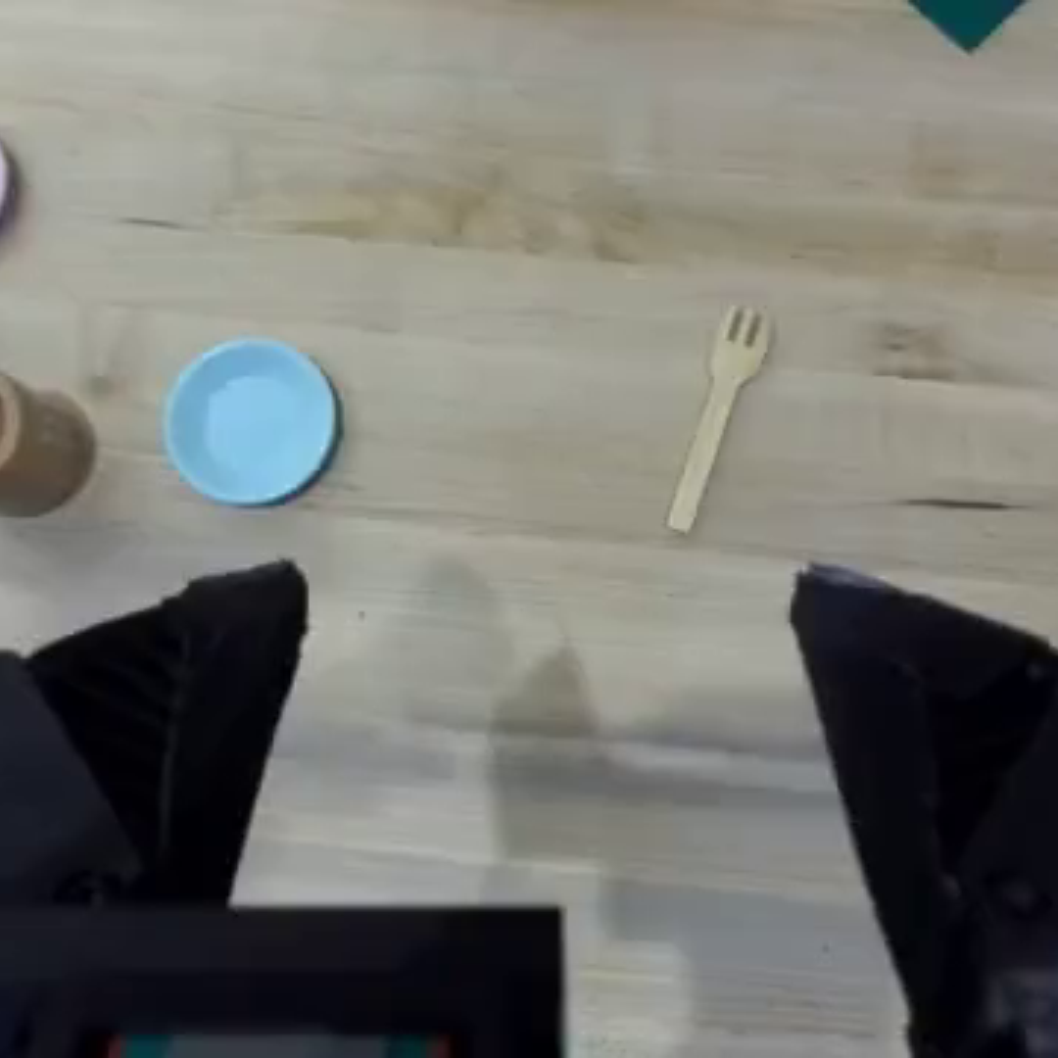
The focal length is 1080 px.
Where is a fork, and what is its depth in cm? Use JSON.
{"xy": [745, 339], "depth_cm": 50.3}
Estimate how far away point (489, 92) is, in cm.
53.2
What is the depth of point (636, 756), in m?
0.472
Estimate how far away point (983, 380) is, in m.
0.500
